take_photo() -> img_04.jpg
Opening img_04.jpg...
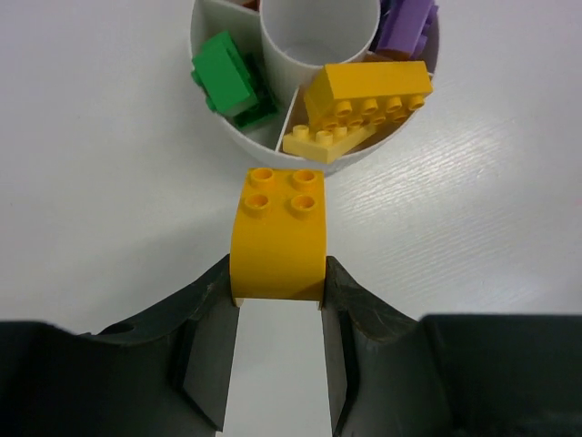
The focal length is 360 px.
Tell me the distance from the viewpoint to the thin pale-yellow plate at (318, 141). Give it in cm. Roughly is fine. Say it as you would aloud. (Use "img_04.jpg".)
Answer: twenty centimetres
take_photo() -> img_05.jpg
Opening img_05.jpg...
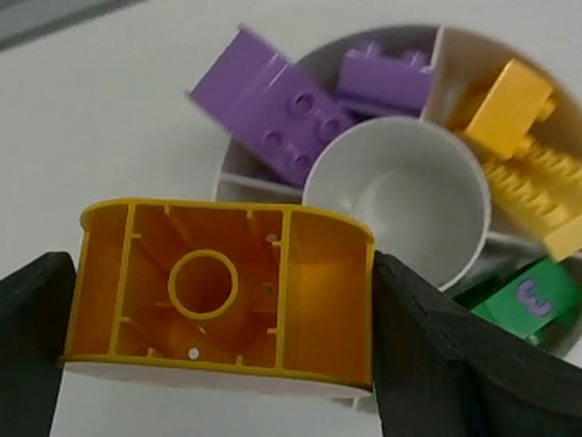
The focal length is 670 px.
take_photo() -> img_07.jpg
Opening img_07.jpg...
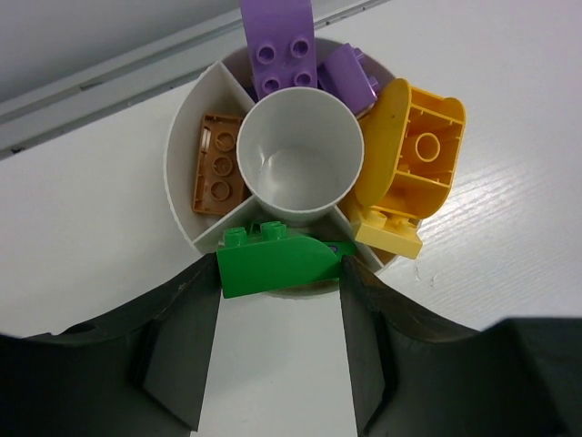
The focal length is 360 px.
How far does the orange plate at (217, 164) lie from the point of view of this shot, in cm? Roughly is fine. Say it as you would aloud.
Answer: twenty-two centimetres
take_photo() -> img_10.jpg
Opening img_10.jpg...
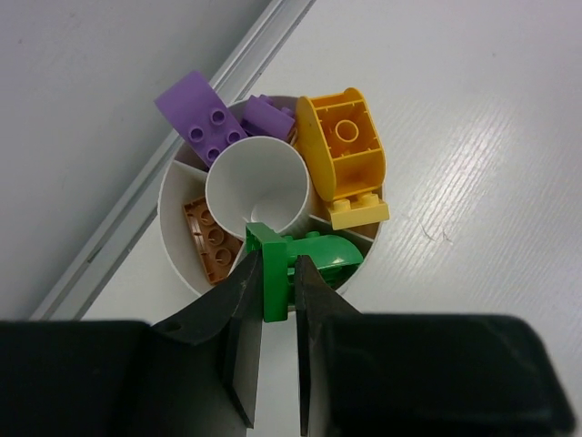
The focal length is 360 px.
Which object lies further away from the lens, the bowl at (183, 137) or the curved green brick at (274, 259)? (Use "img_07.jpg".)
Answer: the bowl
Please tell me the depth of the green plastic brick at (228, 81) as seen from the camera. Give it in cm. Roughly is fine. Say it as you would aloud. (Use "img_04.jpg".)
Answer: nineteen centimetres
